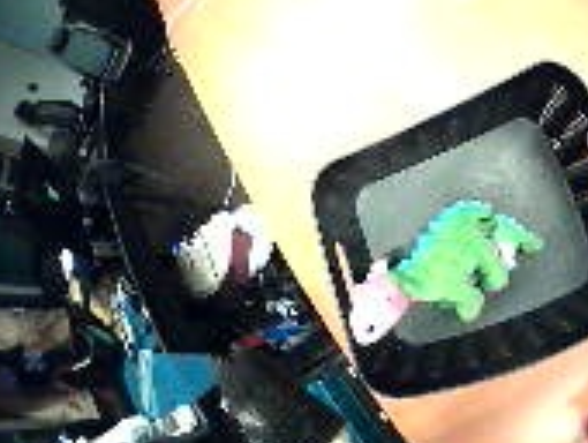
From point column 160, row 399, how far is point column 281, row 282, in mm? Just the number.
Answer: 663
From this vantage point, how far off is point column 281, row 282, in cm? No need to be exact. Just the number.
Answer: 108
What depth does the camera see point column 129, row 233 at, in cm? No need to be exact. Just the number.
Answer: 69
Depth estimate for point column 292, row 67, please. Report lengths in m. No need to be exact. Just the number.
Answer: 0.52
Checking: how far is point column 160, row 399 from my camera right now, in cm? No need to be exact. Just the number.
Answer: 48
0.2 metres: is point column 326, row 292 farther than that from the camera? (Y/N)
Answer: Y.
